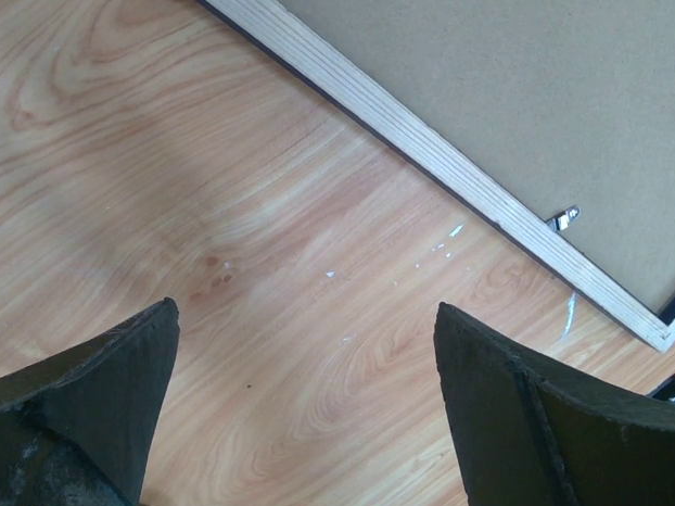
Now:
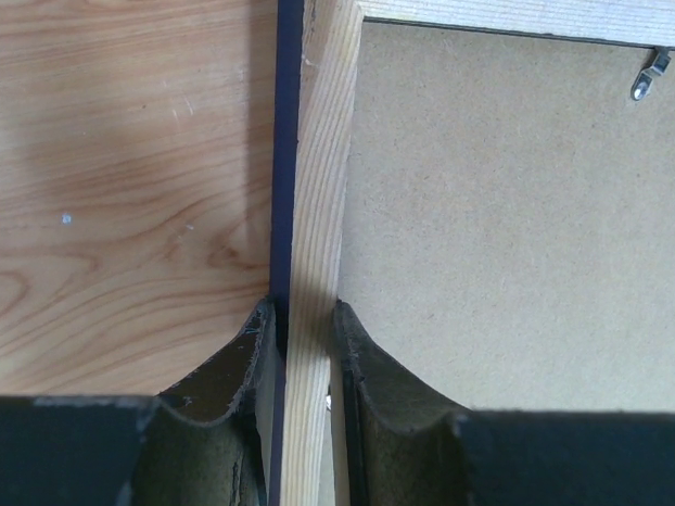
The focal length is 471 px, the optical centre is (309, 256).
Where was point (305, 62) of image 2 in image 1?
out of view
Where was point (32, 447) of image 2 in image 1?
on the gripper
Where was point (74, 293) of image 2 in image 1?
out of view
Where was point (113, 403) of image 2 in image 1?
on the gripper
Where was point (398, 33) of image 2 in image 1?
out of view
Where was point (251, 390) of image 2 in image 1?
on the gripper
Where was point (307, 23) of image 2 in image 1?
out of view
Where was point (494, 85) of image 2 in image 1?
out of view
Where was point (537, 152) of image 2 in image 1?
out of view
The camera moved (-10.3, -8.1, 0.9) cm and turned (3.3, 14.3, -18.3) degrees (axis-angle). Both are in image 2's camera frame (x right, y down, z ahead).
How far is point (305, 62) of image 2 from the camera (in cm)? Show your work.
In image 1: out of view, so can't triangulate
Depth ≈ 12.0 cm
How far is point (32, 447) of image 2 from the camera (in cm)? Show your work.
In image 1: it moves with the camera, so can't triangulate
Depth ≈ 3.2 cm
